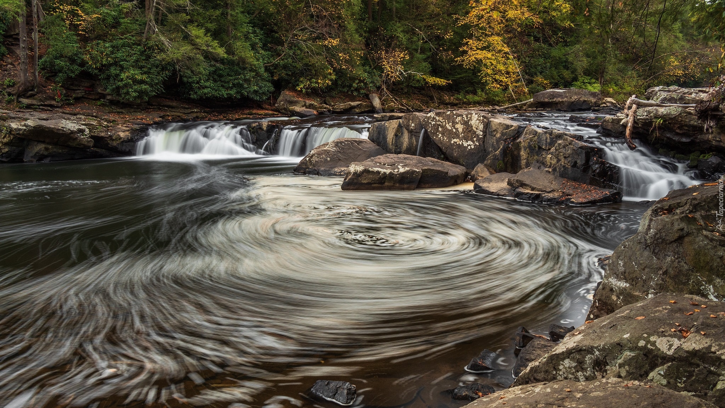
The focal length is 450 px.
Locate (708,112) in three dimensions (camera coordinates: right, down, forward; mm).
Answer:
(5428, -1434, 7027)

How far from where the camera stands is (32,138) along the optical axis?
1380cm

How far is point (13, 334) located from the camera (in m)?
3.35

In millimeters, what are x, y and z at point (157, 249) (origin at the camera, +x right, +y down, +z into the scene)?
(-2642, 582, 5785)

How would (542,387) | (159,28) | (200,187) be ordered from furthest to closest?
(159,28), (200,187), (542,387)

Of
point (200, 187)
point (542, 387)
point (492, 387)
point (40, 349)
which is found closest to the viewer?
point (542, 387)

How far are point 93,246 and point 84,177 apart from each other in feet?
22.6

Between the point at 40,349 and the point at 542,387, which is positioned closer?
the point at 542,387

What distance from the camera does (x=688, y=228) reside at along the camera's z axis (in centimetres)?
302

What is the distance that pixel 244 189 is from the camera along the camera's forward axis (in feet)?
33.2

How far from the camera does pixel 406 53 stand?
25.1m

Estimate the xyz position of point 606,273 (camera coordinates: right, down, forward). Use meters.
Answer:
(1.81, 0.51, 3.31)

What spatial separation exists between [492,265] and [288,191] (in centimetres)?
546

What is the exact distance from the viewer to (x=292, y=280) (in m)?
4.64

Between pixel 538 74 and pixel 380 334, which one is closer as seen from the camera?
pixel 380 334

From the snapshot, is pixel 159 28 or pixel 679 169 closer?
pixel 679 169

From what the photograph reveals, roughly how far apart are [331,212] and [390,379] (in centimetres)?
502

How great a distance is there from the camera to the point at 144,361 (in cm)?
295

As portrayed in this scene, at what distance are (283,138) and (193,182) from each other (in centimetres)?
512

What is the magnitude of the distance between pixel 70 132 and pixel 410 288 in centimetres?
1393

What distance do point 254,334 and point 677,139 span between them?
9672 millimetres

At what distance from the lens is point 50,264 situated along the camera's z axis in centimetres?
513

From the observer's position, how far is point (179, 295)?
4.17 meters
